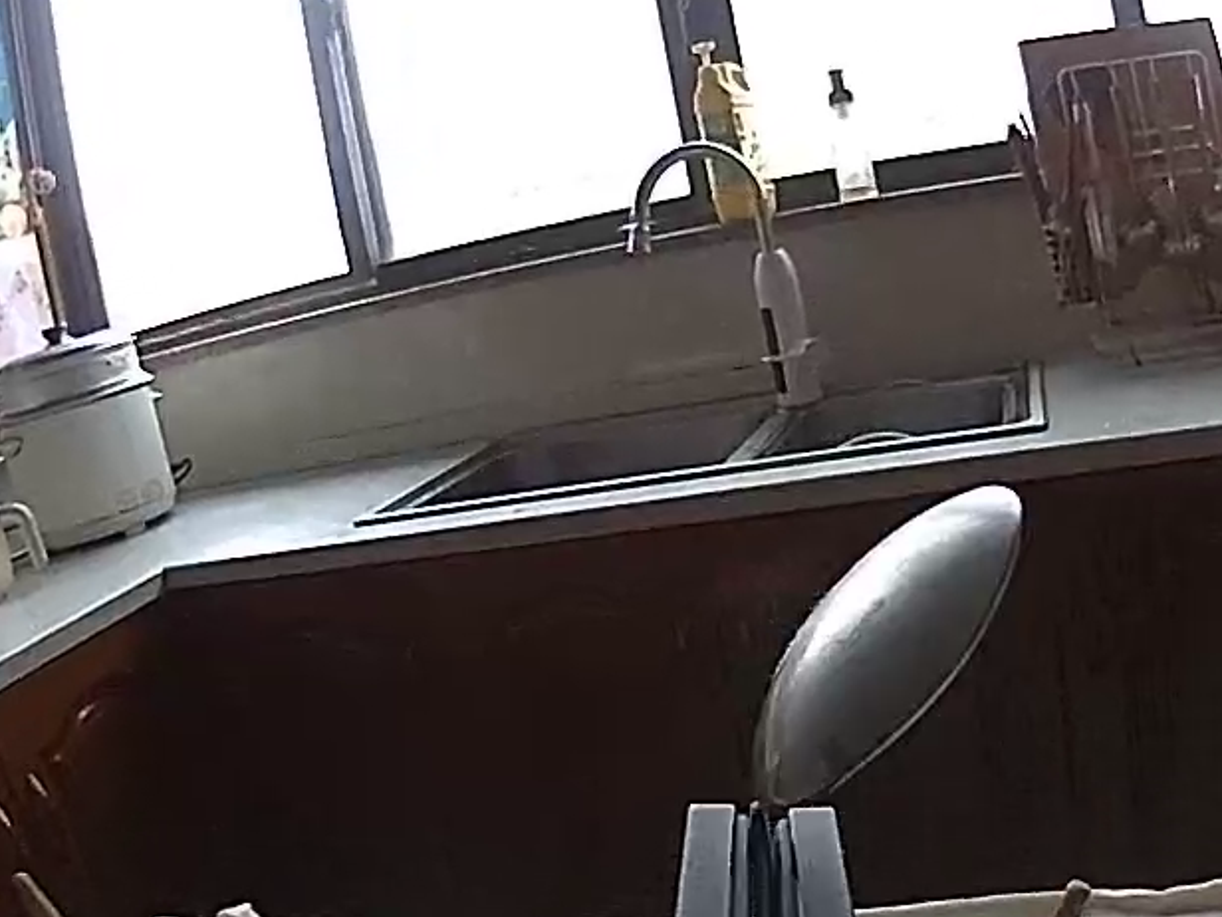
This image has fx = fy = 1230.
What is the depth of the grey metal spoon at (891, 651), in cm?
15.1
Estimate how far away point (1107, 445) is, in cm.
114.3
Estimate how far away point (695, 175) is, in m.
1.786
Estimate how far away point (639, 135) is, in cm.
193.9
